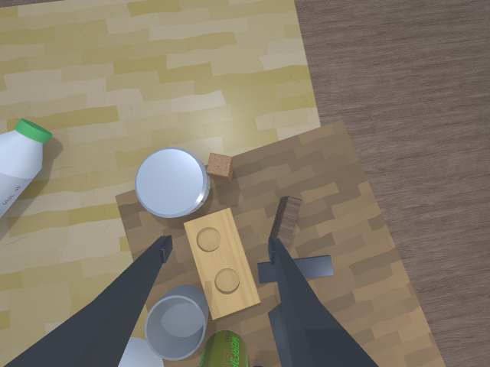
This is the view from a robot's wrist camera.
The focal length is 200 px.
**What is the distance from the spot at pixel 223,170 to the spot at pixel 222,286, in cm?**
14.5

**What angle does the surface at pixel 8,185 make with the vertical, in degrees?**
14

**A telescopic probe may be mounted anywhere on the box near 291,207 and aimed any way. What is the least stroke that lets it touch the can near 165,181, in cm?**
9.3

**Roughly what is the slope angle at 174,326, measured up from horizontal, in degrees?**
0

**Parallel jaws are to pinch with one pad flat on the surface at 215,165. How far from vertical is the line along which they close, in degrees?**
0

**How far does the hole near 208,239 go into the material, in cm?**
0.8

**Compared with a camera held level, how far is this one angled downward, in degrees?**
83

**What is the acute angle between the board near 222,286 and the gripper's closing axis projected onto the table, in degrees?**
70

